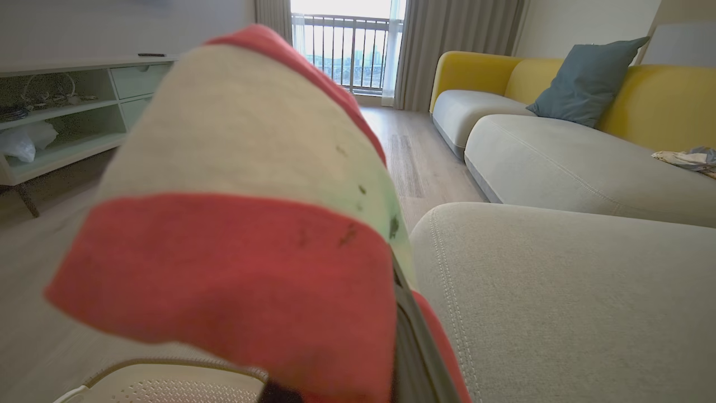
Input: the depth at point x=512, y=214?
1. 0.46 m
2. 0.21 m
Output: 1
Input: Compare the depth of point x=486, y=16 and point x=470, y=292. Which is farther?
1. point x=470, y=292
2. point x=486, y=16
Output: 2
Input: Pick the farther one: point x=461, y=304 or point x=414, y=113.
1. point x=414, y=113
2. point x=461, y=304
Output: 1
Input: Checking: how far is point x=560, y=235 from my camera right now?
1. 0.61 m
2. 0.26 m
3. 0.40 m
Output: 3
Input: What's the depth of point x=618, y=206 in this frame?
1. 0.15 m
2. 0.24 m
3. 0.37 m
4. 0.59 m
Output: 4
Input: I'd like to know the distance between point x=512, y=214 and point x=560, y=235.
1. 0.08 m
2. 0.16 m
Output: 1
